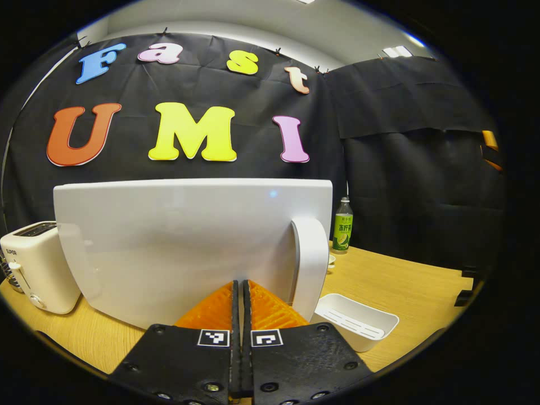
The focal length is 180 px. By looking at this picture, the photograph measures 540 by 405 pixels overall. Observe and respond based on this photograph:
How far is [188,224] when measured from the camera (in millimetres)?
118

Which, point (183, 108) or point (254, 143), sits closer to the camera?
point (183, 108)

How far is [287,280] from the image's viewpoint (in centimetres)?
14.7

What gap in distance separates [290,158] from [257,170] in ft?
0.607

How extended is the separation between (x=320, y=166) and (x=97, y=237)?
94.1 cm

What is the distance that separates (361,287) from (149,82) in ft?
3.388

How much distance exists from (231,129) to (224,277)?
2.238ft

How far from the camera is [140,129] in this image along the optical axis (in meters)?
0.461

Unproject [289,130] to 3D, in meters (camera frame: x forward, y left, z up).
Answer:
(0.800, -0.105, 0.392)

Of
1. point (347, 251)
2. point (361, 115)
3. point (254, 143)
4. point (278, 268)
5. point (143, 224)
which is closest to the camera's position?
point (143, 224)

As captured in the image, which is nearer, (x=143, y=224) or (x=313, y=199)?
(x=143, y=224)

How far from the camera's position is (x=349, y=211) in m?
0.535

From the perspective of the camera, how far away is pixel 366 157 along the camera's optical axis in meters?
0.902

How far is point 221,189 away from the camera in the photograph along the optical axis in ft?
0.406

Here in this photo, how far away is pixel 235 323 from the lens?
0.245 ft

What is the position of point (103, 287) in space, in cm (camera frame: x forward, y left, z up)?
(9.2, 14.9, -9.0)

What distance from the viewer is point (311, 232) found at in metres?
0.135

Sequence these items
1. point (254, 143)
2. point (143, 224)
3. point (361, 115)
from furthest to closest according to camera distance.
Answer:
point (361, 115)
point (254, 143)
point (143, 224)

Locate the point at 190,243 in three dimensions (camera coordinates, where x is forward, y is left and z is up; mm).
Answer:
(120, 57, -35)

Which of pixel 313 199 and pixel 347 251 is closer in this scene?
pixel 313 199

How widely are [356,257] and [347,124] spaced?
87.9cm

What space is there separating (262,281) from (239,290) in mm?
23

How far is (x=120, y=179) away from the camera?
1.408 ft
